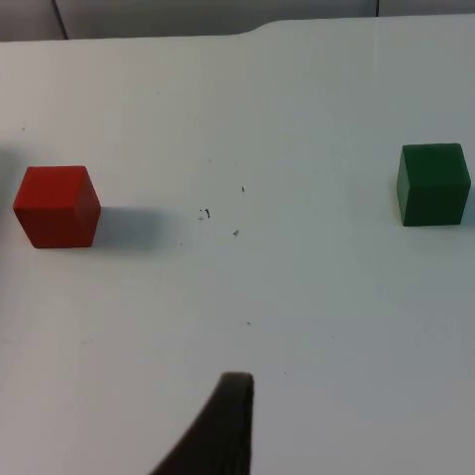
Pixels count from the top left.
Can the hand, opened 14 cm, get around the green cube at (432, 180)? Yes
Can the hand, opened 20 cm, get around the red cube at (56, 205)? Yes
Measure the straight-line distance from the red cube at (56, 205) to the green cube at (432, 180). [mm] Approximately 301 mm
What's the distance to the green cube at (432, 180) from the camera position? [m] Approximately 0.484 m
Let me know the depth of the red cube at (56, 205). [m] Approximately 0.484 m
